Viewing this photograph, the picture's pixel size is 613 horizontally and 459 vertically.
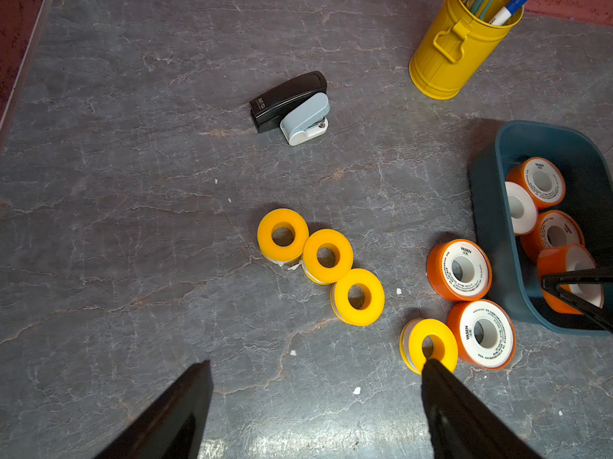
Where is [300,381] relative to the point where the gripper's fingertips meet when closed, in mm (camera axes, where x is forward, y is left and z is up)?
(182, 9, -103)

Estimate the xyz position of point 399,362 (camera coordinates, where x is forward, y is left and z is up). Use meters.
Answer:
(0.295, -0.108, -0.143)

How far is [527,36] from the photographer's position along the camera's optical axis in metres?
0.466

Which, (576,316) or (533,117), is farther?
(533,117)

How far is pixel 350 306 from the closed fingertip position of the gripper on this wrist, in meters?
0.193

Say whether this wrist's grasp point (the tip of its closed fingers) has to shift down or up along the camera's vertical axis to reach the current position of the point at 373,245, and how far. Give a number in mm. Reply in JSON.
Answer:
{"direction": "up", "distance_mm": 31}

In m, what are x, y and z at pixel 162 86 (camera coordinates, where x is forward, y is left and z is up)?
(0.348, 0.191, 0.178)

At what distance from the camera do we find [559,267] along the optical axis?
0.271 meters

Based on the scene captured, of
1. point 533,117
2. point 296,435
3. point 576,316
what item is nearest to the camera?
point 296,435

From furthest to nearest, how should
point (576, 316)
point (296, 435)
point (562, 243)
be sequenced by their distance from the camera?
point (562, 243), point (576, 316), point (296, 435)

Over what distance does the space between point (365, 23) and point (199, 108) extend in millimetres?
305

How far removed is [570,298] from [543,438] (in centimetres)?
16.8

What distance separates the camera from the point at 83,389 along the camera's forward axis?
255 mm

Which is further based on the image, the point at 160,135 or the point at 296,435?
the point at 160,135

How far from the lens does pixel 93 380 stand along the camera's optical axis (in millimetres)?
257

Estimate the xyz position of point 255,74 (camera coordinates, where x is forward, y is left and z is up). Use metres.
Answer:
(0.371, 0.073, 0.209)

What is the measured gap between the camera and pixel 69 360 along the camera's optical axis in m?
0.259

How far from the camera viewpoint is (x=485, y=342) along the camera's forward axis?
304mm

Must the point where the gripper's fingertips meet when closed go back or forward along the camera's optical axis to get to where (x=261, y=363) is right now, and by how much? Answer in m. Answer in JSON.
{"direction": "forward", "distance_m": 0.182}

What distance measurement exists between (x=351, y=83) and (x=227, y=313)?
34.7 centimetres

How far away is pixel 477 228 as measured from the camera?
1.134 ft

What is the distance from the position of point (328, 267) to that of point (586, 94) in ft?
1.883

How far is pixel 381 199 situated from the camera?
1.131ft

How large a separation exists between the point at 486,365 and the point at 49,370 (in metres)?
0.448

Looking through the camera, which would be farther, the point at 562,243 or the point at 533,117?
the point at 533,117

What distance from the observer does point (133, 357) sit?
26.6 centimetres

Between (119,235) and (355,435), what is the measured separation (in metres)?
0.326
